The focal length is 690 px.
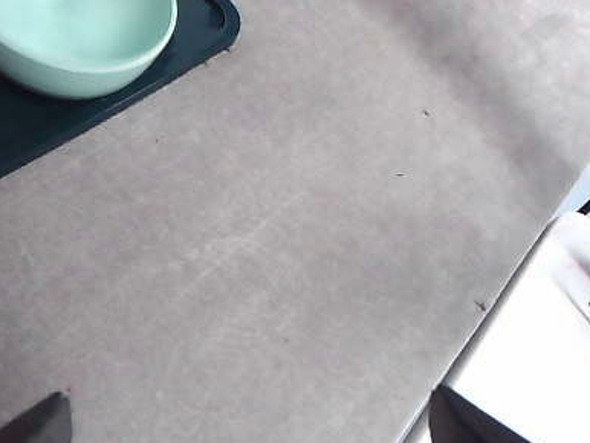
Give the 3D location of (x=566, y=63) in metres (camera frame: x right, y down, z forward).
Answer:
(0.254, -0.149, 0.679)

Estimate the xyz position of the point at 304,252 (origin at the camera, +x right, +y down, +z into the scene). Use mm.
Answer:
(6, 20, 432)

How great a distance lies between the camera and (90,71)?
0.35 metres

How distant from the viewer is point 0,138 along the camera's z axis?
372 millimetres

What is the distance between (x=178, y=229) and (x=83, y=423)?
0.12 m

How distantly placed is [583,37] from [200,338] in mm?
538

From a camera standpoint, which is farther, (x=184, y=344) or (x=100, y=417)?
(x=184, y=344)

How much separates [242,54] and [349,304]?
193 millimetres

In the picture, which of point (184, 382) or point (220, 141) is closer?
point (184, 382)

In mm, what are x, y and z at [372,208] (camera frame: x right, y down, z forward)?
(52, -9, 477)

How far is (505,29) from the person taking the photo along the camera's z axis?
65.9 cm

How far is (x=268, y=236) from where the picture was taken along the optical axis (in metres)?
0.42

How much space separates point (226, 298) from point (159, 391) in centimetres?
6.8

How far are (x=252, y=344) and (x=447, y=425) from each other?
28.0 cm

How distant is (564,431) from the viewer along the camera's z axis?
45.8 cm

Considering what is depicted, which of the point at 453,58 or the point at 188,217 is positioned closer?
the point at 188,217

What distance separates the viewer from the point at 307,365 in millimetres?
395

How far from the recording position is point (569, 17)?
28.37 inches

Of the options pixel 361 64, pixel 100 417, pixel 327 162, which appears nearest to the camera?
pixel 100 417

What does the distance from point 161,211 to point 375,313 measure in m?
0.15

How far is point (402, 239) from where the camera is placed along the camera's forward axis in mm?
475

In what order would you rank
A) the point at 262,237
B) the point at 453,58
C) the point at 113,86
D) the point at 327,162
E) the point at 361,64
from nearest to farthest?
1. the point at 113,86
2. the point at 262,237
3. the point at 327,162
4. the point at 361,64
5. the point at 453,58

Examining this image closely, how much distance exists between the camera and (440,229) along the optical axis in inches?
19.51
